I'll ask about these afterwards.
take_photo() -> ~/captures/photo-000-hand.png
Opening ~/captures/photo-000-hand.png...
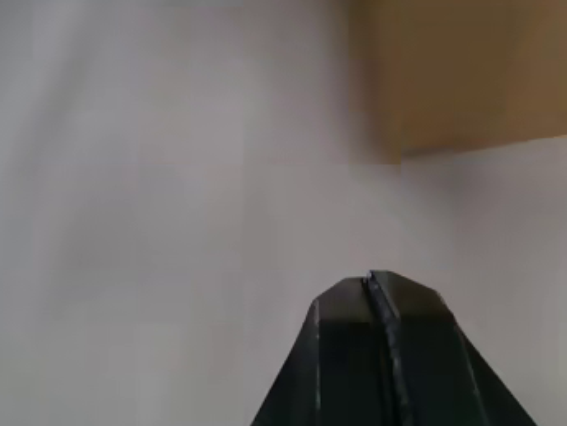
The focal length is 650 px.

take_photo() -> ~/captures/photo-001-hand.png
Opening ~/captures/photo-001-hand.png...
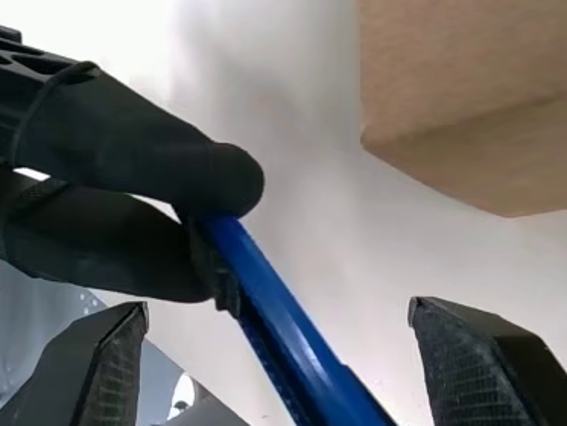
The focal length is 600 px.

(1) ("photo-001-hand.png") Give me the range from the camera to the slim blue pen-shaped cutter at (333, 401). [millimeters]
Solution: 76 millimeters
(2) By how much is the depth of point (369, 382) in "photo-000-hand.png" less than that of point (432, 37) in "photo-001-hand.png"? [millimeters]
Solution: 25 millimeters
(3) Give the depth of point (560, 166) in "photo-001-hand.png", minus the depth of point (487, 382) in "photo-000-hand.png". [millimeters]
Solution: 37 millimeters
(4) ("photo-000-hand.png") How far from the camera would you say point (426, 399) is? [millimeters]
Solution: 61 millimeters
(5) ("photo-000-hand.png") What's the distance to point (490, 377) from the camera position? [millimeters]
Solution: 66 millimeters
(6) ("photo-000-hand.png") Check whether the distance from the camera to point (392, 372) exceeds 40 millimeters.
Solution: yes
